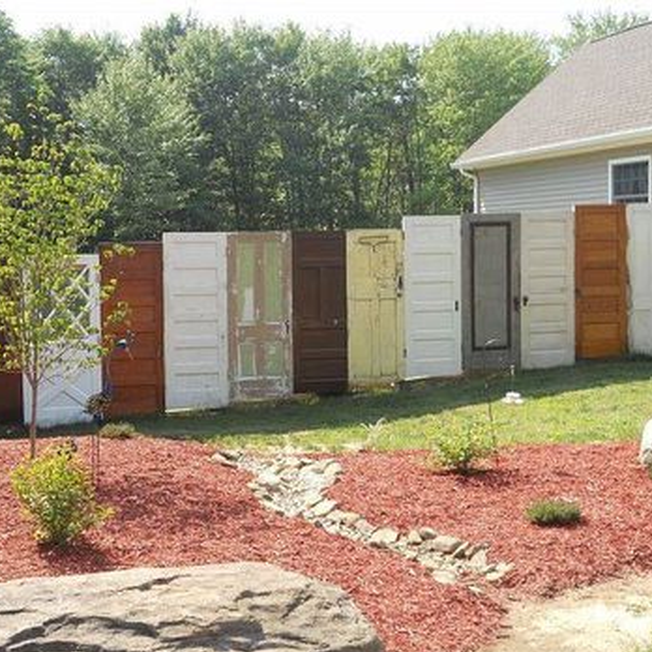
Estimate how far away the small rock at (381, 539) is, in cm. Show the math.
Endpoints: (368, 539), (397, 538)
Physical span ≈ 19.6 cm
Span in the image = √((397 − 368)² + (539 − 538)²) = 29 px
Focal length ≈ 1020 px
Depth = focal length × physical span / span in the image = 1020 × 19.6 / 29 = 689.4 cm
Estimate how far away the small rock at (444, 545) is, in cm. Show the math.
Endpoints: (431, 540), (458, 547)
Physical span ≈ 18.1 cm
Span in the image = √((458 − 431)² + (547 − 540)²) = 28 px
Depth = focal length × physical span / span in the image = 1020 × 18.1 / 28 = 659.4 cm
